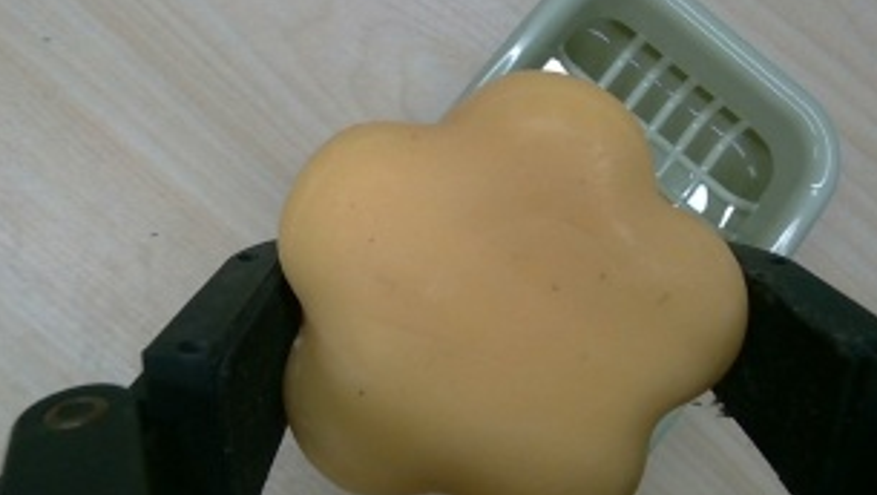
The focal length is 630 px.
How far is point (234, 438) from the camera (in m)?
0.07
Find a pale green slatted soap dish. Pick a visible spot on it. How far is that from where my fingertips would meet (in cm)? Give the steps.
Where the fingertips would meet: pixel (497, 277), depth ≈ 11.2 cm
Pale green slatted soap dish: pixel (619, 33), depth ≈ 16.3 cm
Ahead = object depth − fingertip depth = 16.3 − 11.2 = 5.1 cm
Right of the fingertips ≈ 3.6 cm
Down from the fingertips ≈ -6.1 cm
Straight-line distance = √(ahead² + right² + down²) = √(5.1² + 3.6² + (-6.1)²) = 8.7 cm
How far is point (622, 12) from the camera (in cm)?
15.9
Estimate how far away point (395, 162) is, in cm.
7.8
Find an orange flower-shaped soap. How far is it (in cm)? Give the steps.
Position in the image: (521, 297)
Edges: (305, 315), (742, 298)
Span in the image = √((742 − 305)² + (315 − 298)²) = 437 px
Real span ≈ 5.5 cm
Distance from the camera = focal length × real span ÷ span in the image = 630 × 5.5 ÷ 437 = 7.9 cm
